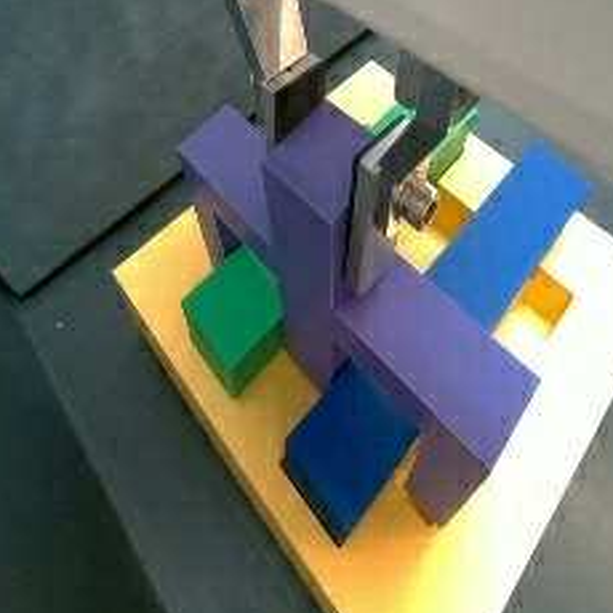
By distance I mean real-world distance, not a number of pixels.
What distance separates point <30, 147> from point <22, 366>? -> 0.121 meters
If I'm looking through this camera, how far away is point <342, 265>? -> 0.136 meters
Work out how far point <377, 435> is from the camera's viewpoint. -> 0.172 meters
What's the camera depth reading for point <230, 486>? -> 0.242 meters
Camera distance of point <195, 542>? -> 0.229 meters
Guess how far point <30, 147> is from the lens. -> 0.292 meters
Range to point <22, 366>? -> 0.253 meters
